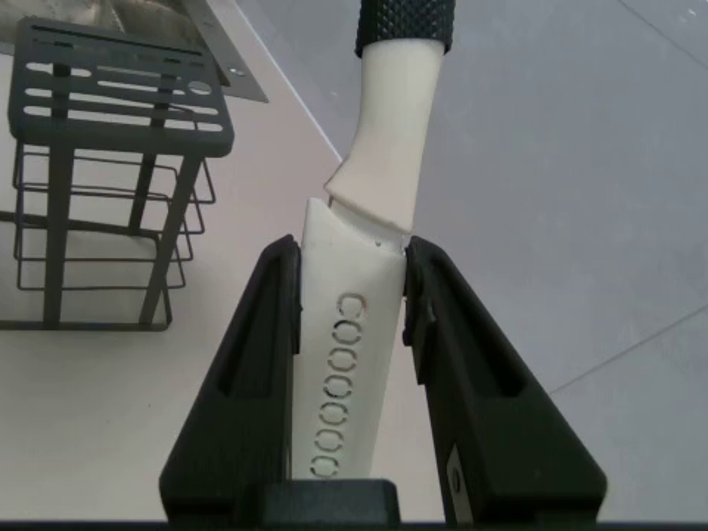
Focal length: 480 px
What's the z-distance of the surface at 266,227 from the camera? 55.8 cm.
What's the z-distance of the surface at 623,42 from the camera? 50.7 cm.
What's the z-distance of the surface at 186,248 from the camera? 47.9 cm.
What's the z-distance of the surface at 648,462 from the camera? 52.1 cm.
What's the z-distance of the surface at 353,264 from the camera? 11.1 cm.
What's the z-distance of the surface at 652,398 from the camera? 51.4 cm.
